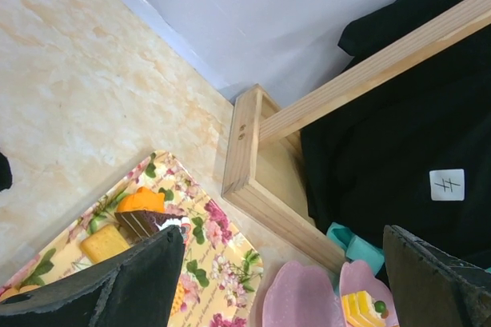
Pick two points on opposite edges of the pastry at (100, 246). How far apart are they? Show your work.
Actual size ≈ 3.3 cm
Opposite edges: (87, 256), (120, 234)
Size in pixels = √((120 − 87)² + (256 − 234)²) = 40 px
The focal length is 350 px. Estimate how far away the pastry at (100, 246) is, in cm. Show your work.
Depth = focal length × actual size ÷ size in pixels = 350 × 3.3 ÷ 40 = 28.9 cm
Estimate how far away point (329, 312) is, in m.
0.587
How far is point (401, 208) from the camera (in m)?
0.589
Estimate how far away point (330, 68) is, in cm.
62.3
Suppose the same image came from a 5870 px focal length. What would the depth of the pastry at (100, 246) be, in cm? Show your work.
Depth = focal length × actual size ÷ size in pixels = 5870 × 3.3 ÷ 40 = 484.3 cm
